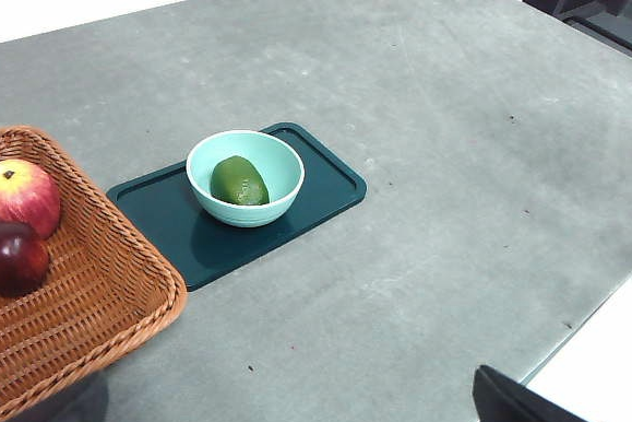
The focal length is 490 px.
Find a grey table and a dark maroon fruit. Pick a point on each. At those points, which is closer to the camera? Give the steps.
Grey table: pixel (394, 284), depth ≈ 50.9 cm
Dark maroon fruit: pixel (7, 257), depth ≈ 40.3 cm
Compare the depths: 40.3 < 50.9
Closer to the camera: dark maroon fruit
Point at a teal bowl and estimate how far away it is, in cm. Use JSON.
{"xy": [284, 171], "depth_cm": 53.7}
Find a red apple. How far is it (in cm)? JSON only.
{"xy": [18, 196], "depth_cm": 43.2}
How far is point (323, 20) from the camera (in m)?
0.855
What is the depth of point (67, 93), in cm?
65.2
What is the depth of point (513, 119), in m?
0.722
